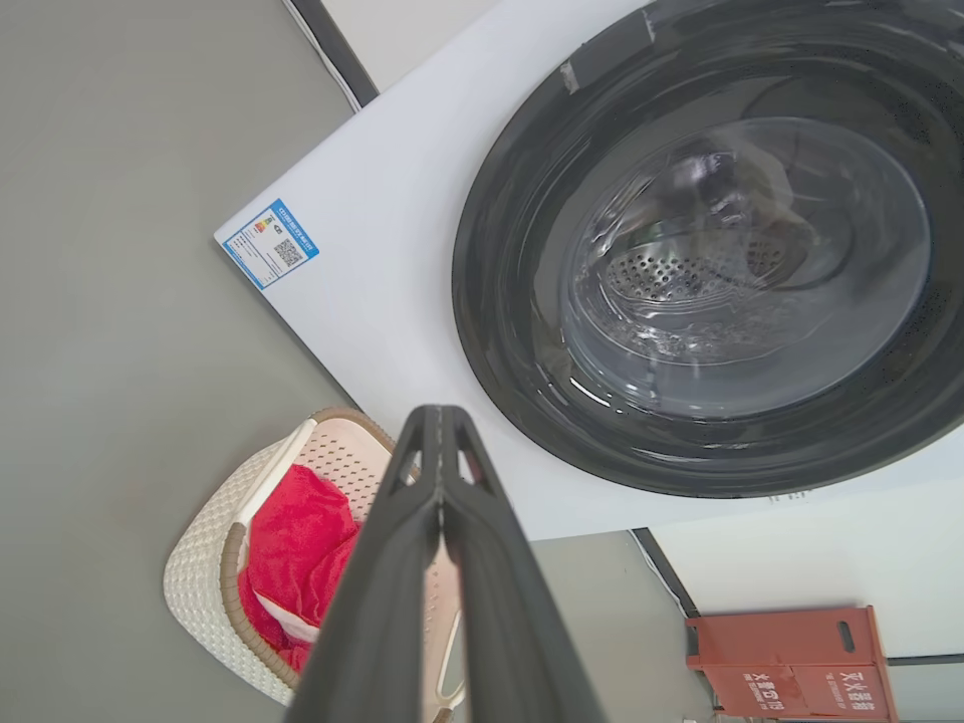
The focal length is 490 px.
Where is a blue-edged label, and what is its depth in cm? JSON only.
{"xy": [271, 247], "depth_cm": 52.9}
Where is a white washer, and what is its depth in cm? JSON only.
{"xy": [342, 239], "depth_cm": 49.8}
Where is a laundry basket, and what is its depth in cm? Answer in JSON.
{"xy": [338, 443], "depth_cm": 50.9}
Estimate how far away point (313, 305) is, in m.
0.562
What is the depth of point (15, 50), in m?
0.447
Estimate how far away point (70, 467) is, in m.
0.388
